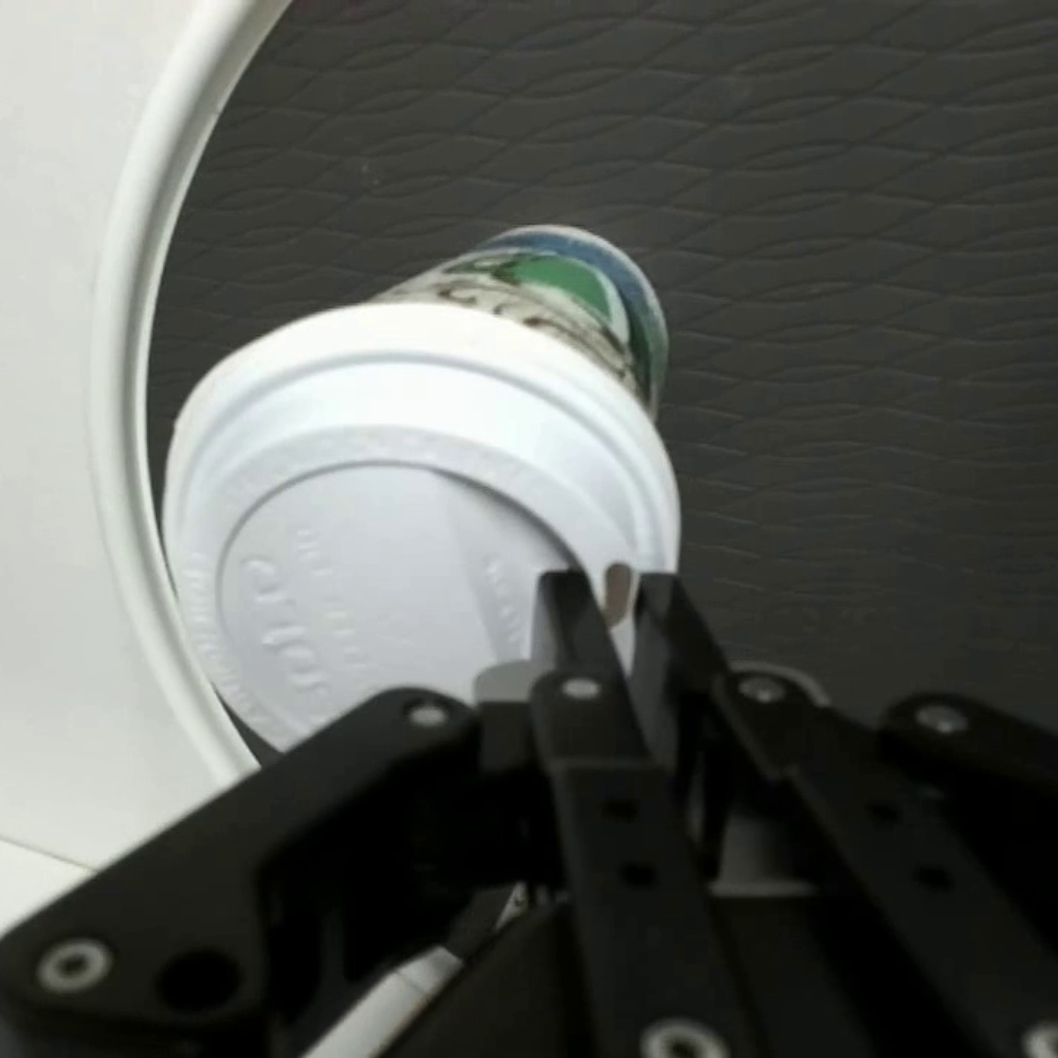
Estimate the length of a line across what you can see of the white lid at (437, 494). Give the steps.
Physical span ≈ 8.3 cm
Edge pixels: (170, 566), (657, 436)
Span in pixels = √((657 − 170)² + (566 − 436)²) = 504 px
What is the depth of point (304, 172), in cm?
28.4
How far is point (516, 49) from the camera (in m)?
0.252
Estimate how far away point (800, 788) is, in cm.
10.1
